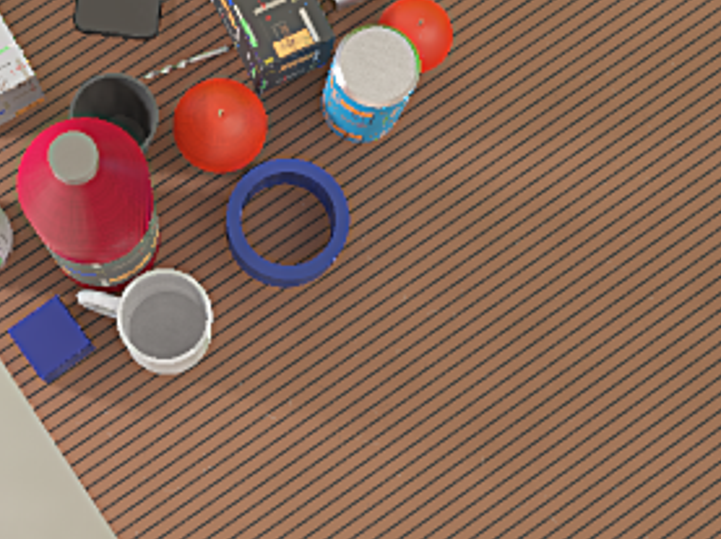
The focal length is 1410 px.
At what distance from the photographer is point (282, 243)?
1.163m

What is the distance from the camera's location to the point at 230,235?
1111mm

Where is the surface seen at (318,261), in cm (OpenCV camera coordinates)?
(-3.3, -0.6, 111.6)

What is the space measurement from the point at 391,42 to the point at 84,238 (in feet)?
0.996

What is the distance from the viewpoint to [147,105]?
3.617 ft

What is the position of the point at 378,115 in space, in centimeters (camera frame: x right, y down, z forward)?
(1.4, -11.9, 109.2)

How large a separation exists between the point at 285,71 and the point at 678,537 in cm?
49.1

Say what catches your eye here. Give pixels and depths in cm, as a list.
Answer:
- mug (160, 318): 113.9 cm

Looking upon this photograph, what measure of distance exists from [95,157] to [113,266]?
0.608 feet

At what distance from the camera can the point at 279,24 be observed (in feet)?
3.654

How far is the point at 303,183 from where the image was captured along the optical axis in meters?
1.156

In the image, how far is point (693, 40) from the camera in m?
1.228

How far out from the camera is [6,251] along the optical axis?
1113 mm

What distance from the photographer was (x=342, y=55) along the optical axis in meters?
1.065
